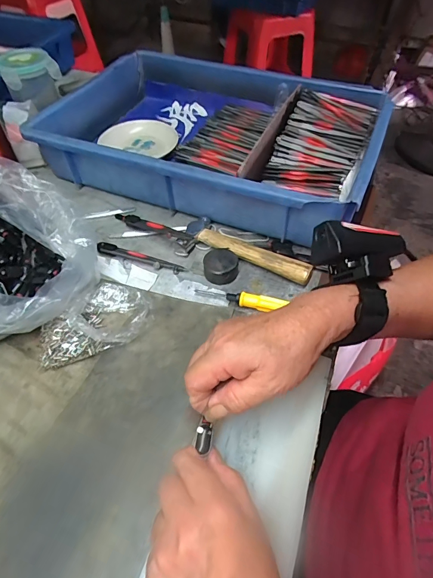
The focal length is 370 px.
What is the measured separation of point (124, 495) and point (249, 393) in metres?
0.13

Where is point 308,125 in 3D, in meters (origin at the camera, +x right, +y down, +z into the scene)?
(0.127, -0.227, 0.516)

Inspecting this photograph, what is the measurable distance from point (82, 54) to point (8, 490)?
231.0 centimetres

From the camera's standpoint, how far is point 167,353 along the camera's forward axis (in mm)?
363

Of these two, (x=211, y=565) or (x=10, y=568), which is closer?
(x=211, y=565)

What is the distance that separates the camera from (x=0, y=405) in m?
0.33

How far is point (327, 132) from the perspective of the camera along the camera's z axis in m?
0.52

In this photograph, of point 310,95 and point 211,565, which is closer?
point 211,565

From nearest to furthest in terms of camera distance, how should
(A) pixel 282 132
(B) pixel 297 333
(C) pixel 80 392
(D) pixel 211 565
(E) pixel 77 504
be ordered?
(D) pixel 211 565
(B) pixel 297 333
(E) pixel 77 504
(C) pixel 80 392
(A) pixel 282 132

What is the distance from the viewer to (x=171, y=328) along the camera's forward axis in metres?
0.38

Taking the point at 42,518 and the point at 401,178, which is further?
the point at 401,178

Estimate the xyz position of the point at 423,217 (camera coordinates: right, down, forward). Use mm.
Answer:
(803, -279, 1451)

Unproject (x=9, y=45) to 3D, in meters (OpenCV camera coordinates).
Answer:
(-0.465, -0.548, 0.840)

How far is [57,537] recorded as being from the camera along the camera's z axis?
0.883ft

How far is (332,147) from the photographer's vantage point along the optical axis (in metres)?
0.51

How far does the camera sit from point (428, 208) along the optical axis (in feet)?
4.86

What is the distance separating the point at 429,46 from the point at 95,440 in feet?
8.59

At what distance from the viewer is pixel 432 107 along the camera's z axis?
2080mm

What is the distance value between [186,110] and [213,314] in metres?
0.45

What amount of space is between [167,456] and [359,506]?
0.16 metres

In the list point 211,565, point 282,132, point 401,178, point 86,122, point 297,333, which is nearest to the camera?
point 211,565

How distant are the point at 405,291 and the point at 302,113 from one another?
341 millimetres

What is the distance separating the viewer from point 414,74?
2.05m
